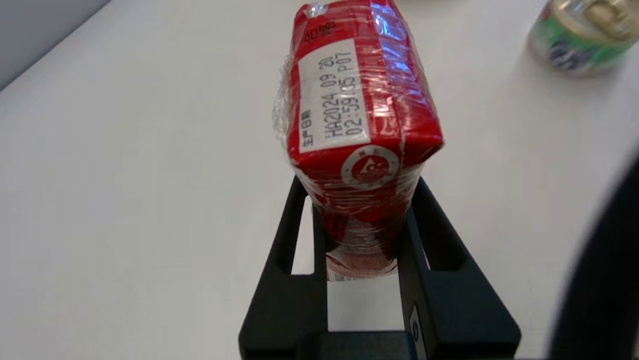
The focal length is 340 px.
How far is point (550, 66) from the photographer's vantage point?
0.242 m

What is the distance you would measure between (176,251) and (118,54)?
0.583 feet

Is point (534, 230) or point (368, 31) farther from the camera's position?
point (534, 230)

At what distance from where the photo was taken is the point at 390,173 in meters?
0.066

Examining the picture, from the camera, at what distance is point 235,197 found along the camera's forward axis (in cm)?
22.1

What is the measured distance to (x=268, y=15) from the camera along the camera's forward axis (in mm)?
287

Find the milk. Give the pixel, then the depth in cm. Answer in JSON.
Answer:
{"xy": [359, 108], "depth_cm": 6.3}

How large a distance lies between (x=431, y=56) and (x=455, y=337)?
238mm

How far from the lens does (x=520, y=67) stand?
24.7cm

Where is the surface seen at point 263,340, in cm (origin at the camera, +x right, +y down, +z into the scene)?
(-1.0, 3.0, 6.3)

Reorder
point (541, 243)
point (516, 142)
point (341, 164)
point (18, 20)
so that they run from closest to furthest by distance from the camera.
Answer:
1. point (341, 164)
2. point (541, 243)
3. point (516, 142)
4. point (18, 20)

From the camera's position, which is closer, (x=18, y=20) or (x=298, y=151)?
(x=298, y=151)

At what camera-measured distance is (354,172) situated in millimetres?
64

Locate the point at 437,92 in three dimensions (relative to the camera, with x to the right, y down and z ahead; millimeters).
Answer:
(85, -63, 242)

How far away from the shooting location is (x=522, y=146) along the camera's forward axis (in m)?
0.220

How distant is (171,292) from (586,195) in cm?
25.5

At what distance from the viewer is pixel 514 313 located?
0.180m

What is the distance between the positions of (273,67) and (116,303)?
0.616ft
